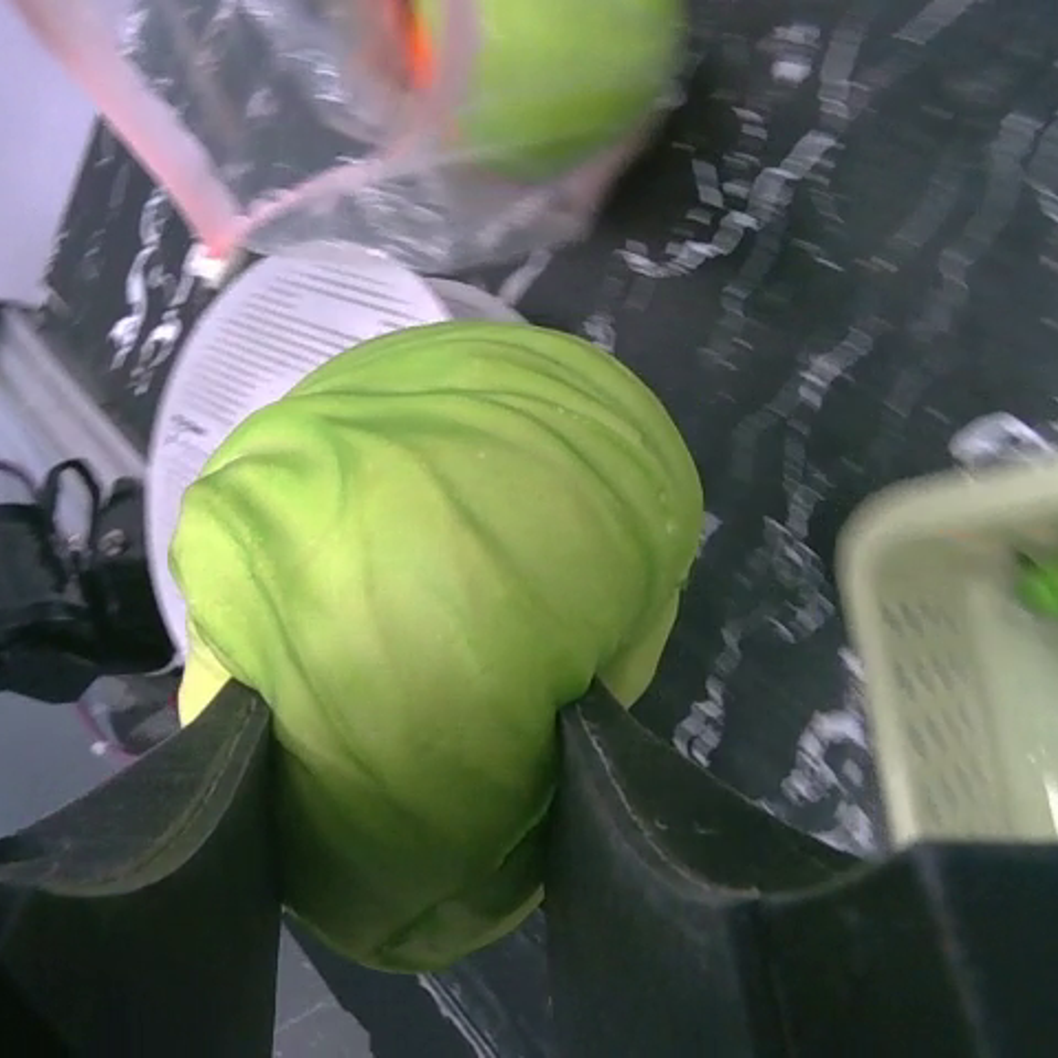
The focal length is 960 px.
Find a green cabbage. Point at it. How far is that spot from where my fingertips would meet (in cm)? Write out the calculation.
Where the fingertips would meet: pixel (421, 661), depth: about 14.9 cm
Green cabbage: pixel (435, 541), depth: about 11.5 cm
Forward = object depth - fingertip depth = 11.5 - 14.9 = -3.4 cm
Right of the fingertips: about 0.2 cm
Down from the fingertips: about -1.9 cm
Total distance = sqrt(forward^2 + right^2 + down^2) = sqrt((-3.4)^2 + 0.2^2 + (-1.9)^2) = 3.9 cm
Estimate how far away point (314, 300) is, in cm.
38.1
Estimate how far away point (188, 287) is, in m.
0.548
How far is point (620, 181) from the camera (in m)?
0.369
